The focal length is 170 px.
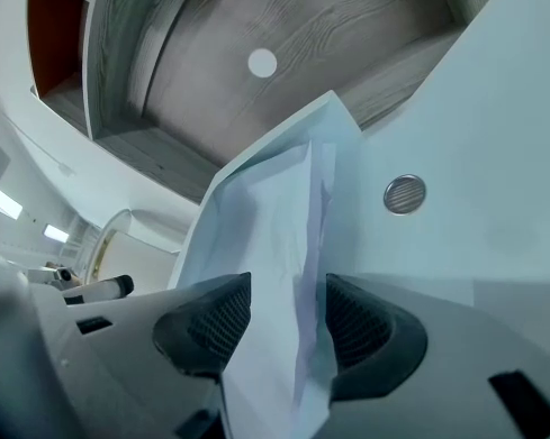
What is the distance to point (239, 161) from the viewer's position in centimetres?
20.3

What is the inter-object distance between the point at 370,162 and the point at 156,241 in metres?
1.875

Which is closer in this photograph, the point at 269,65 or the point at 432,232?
the point at 432,232

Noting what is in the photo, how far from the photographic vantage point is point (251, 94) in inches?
10.18

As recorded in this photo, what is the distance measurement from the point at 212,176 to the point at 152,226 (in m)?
1.241

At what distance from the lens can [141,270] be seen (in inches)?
31.45

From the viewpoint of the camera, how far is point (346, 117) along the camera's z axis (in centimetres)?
12.1

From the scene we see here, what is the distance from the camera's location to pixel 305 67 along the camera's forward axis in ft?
0.652

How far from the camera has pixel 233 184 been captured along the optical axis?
0.675ft

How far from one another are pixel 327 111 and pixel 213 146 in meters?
0.358

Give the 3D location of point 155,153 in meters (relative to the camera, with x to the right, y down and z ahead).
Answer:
(-0.296, -0.152, 0.352)

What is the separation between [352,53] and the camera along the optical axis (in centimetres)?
16.0

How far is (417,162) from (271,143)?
0.412ft

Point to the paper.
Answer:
[280, 246]

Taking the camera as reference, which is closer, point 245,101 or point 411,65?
point 411,65

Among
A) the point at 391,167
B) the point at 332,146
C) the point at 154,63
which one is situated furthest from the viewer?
the point at 154,63

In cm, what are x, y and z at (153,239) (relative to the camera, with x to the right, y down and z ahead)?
(-117.3, 22.3, 148.5)

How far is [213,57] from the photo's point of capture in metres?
0.201
